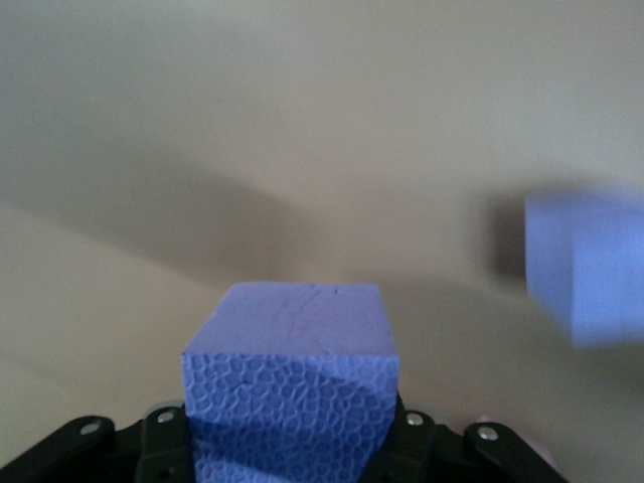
**Of pixel column 108, row 181 and the purple block at column 292, row 382, which lies nearer to the camera?
1. pixel column 108, row 181
2. the purple block at column 292, row 382**
2

**Range to pixel column 549, row 278?
1. 11.5cm
2. 22.6cm
3. 2.9cm
4. 5.8cm**
2

**Pixel column 206, row 119 — depth?
1. 13.9cm
2. 23.8cm**
2

**How far away from the viewer does pixel column 423, row 313 sit?
1. 27.5cm
2. 13.2cm
3. 57.3cm**
1

**Estimate the distance that separates pixel column 115, row 248 and the purple block at column 292, row 382.
1. 22.2cm
2. 10.5cm**
1

**Compare the depth of pixel column 313, row 296 and pixel column 115, row 248; which is closer to the camera?
1. pixel column 313, row 296
2. pixel column 115, row 248**
1

